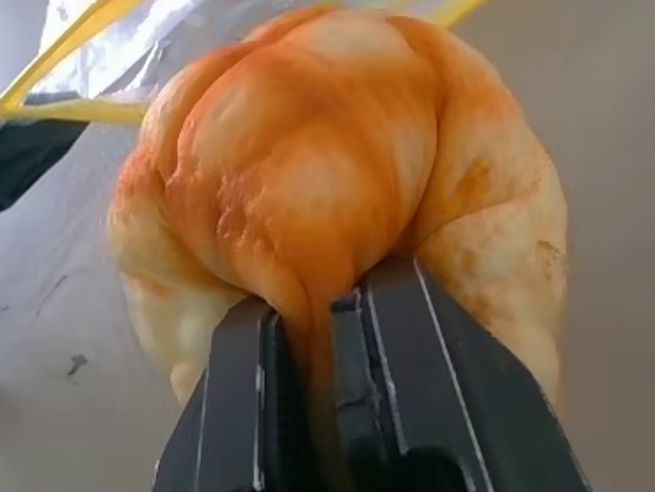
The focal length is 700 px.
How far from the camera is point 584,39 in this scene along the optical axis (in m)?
0.198

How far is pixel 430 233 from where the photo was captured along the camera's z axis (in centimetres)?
9.5

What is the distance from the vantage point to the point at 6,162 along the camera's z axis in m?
0.200

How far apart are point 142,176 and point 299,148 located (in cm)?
2.3

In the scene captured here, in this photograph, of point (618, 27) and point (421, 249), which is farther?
point (618, 27)

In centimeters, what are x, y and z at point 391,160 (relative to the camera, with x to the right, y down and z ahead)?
(0.8, -1.1, 9.0)

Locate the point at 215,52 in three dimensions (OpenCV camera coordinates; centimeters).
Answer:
(-1.6, -2.7, 9.6)

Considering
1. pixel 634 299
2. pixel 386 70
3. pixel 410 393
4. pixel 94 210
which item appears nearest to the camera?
pixel 410 393

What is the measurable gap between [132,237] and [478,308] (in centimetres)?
4.7

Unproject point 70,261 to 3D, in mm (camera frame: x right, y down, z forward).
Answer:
(-82, 5, 216)

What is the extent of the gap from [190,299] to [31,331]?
5.20 inches

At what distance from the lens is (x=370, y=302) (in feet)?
0.262

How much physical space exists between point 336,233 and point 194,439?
29mm

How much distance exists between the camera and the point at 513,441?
6.2 centimetres

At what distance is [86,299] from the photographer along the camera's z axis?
0.207 meters

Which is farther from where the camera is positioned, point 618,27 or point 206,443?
point 618,27

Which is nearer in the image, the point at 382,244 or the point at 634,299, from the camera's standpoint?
the point at 382,244

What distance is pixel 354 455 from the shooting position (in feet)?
0.211

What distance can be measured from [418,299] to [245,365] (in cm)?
2.1

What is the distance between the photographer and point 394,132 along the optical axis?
0.091 metres

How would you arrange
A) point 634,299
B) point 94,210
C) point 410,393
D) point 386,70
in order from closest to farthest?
point 410,393 → point 386,70 → point 634,299 → point 94,210

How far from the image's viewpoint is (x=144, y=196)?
0.305 ft
